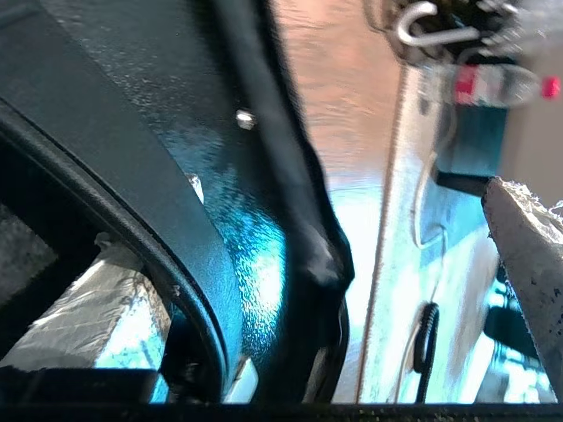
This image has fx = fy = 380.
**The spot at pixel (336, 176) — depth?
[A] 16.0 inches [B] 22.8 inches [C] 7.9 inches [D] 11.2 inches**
[A]

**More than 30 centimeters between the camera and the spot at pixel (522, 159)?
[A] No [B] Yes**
[B]

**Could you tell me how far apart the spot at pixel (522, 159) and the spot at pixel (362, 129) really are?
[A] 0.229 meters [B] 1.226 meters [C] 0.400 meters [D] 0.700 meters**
[C]

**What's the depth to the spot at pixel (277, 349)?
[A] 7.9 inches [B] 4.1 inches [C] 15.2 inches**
[C]

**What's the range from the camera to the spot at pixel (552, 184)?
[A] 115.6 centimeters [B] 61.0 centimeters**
[B]

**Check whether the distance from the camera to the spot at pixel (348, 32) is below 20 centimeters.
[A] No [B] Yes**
[A]

